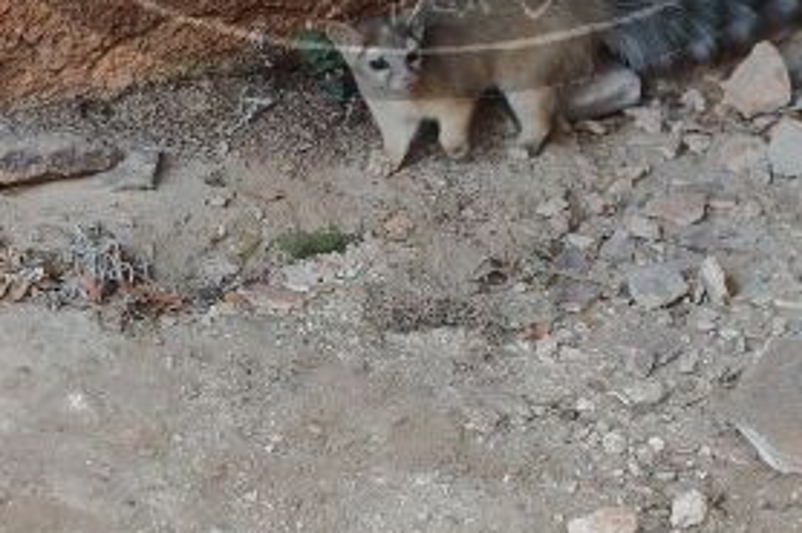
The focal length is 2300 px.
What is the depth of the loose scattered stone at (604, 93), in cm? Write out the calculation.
Edges: (565, 112), (642, 80)
Physical size ≈ 18.1 cm
Size in the image = √((642 - 565)² + (112 - 80)²) = 83 px
Depth = focal length · physical size / size in the image = 2300 · 18.1 / 83 = 501.6 cm
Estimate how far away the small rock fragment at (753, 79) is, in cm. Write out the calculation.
Edges: (757, 44), (757, 116)
Physical size ≈ 15.8 cm
Size in the image = 116 - 44 = 72 px
Depth = focal length · physical size / size in the image = 2300 · 15.8 / 72 = 504.7 cm
